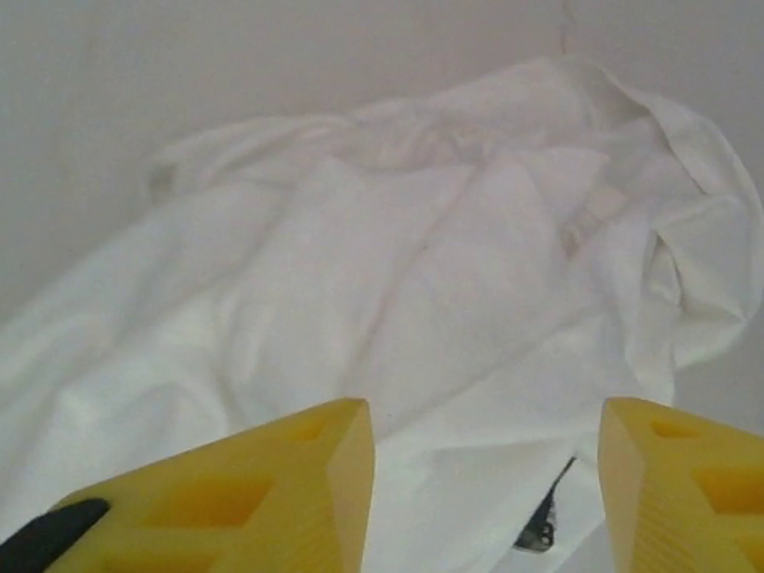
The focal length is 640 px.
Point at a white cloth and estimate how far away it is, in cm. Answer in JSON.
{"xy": [496, 254], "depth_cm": 24.9}
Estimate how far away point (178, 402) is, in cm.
22.7
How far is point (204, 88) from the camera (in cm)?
31.3
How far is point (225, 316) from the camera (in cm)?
21.8
